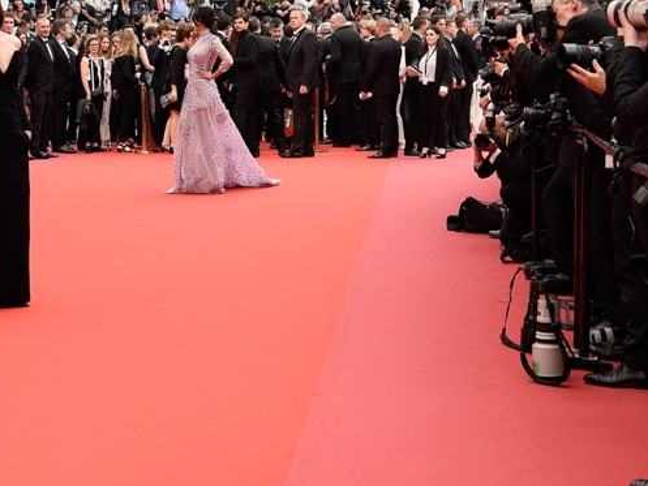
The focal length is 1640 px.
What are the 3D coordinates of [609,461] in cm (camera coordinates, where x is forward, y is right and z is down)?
(647, 113, 86)

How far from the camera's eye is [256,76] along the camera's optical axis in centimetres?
2288

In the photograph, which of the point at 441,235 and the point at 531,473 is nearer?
the point at 531,473

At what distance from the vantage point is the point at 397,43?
74.6 feet

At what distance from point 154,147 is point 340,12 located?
4584 mm

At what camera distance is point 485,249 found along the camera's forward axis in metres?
13.2

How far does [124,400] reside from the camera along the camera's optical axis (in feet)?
25.5

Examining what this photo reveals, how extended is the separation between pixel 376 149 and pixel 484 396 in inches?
639

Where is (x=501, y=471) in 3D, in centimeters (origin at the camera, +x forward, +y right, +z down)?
(637, 69, 89)

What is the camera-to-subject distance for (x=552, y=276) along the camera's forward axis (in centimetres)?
905

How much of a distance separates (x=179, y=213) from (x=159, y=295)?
515 cm

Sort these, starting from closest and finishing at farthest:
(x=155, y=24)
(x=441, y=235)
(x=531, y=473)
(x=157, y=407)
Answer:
(x=531, y=473) → (x=157, y=407) → (x=441, y=235) → (x=155, y=24)

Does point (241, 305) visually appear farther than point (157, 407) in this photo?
Yes

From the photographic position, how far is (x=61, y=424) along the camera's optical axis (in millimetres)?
7303

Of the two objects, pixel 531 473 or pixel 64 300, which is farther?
pixel 64 300

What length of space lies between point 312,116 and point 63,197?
6748 millimetres

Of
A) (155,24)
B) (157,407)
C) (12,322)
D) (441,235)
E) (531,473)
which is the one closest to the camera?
(531,473)

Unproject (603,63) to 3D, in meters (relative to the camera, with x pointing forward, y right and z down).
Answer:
(7.54, 1.29, -0.83)

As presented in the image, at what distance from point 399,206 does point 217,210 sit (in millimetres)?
1836

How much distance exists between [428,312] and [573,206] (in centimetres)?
132

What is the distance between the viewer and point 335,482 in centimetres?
626

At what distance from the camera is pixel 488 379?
26.7 feet

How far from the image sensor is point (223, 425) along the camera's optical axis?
7247 millimetres
